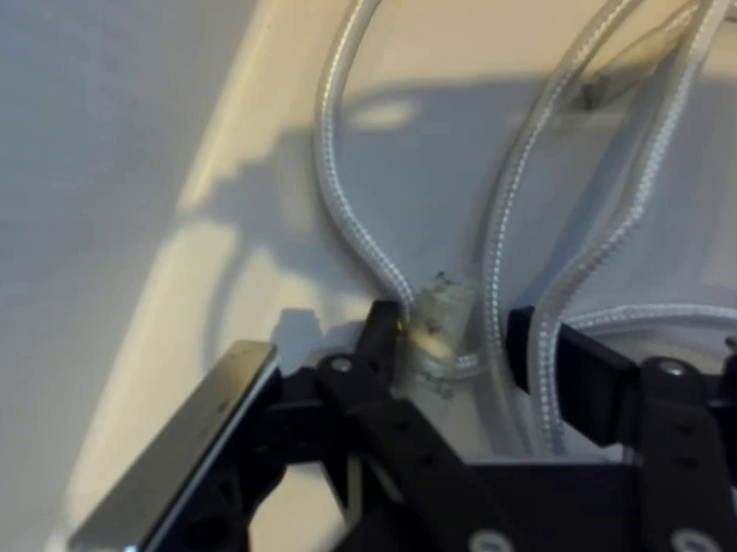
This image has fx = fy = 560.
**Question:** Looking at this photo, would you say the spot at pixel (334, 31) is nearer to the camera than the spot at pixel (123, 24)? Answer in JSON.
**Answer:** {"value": false}

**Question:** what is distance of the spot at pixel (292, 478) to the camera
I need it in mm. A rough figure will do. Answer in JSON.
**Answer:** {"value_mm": 182}

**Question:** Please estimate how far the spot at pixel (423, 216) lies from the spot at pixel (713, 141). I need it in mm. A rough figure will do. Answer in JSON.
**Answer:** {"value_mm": 78}

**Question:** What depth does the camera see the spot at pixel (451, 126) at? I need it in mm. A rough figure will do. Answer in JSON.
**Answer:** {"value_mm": 162}

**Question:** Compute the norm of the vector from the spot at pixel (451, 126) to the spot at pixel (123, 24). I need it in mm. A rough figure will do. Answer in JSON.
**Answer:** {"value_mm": 88}

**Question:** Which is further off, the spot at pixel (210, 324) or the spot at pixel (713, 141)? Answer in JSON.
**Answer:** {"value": "spot at pixel (210, 324)"}

